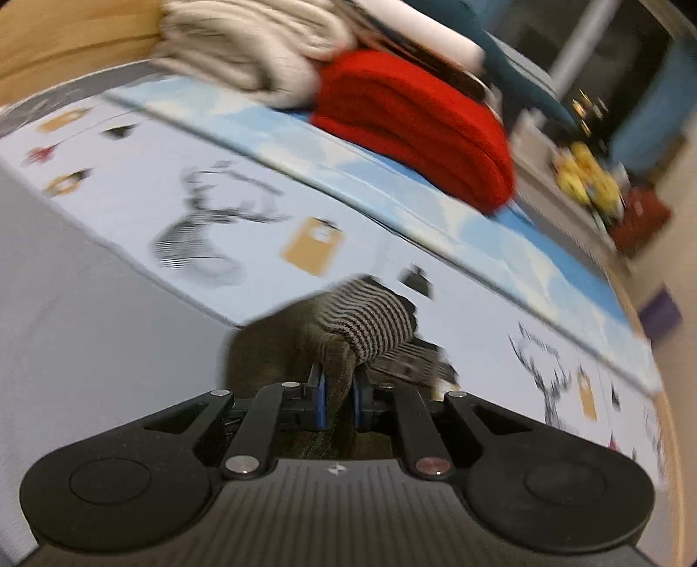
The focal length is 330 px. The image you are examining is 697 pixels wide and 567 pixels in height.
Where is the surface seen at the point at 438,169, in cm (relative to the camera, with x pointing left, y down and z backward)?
(-24.5, -31.6, -78.0)

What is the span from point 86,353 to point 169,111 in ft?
1.92

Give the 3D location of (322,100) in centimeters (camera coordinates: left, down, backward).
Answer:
(5.6, -49.0, -73.7)

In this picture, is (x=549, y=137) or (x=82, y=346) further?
(x=549, y=137)

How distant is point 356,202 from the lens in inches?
23.51

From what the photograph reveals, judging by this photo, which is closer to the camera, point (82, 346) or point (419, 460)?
point (419, 460)

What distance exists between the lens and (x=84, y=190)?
35.3cm

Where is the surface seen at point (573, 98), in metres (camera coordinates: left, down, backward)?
(-1.579, -1.330, -1.523)

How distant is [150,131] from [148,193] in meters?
0.23

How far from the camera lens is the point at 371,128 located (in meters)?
0.76

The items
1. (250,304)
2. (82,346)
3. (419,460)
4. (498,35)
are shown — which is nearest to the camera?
(419,460)

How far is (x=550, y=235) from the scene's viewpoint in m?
1.05

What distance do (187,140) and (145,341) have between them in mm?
440

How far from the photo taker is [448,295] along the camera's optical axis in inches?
20.90

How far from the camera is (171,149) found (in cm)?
49.4

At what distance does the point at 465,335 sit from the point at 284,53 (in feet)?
2.53

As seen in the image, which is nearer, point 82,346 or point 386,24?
point 82,346

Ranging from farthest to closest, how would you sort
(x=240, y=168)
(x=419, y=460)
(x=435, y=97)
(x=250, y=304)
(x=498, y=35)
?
(x=498, y=35) → (x=435, y=97) → (x=240, y=168) → (x=250, y=304) → (x=419, y=460)

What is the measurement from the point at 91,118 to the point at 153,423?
756mm

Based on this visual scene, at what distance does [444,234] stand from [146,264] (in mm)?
562

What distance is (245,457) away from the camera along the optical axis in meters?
0.06

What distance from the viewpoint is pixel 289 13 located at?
633 mm

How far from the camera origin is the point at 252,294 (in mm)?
374
